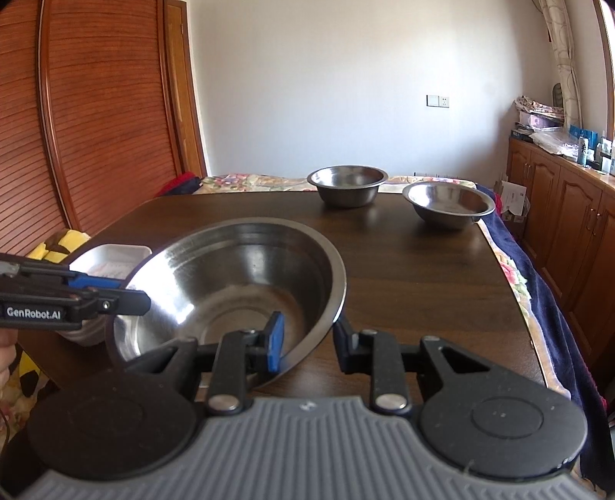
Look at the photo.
Can you tell if the spot at column 463, row 207 is more than 30 inches away from the camera? Write 1 for yes and 0 for no.
0
In this picture, how far from the camera is the spot at column 137, row 38? Answer in inches.
32.7
please estimate depth for the spot at column 175, row 280
Answer in inches.
7.6
Distance of the spot at column 484, row 42 from the lens? Answer in inches.
51.2
Can you tell how far the spot at column 247, row 289 is from the camera? Answer in inches.
8.1
Between the spot at column 175, row 280 and the spot at column 463, row 207, how far is it? Answer in inches.
14.5
How far back is the spot at column 250, row 82 relative to the spot at column 315, row 240, as seen by the camera? Answer in inches.
68.4
Tell me how far it is between the spot at column 315, row 240 and the spot at column 250, row 82. Answer in inches.
88.0
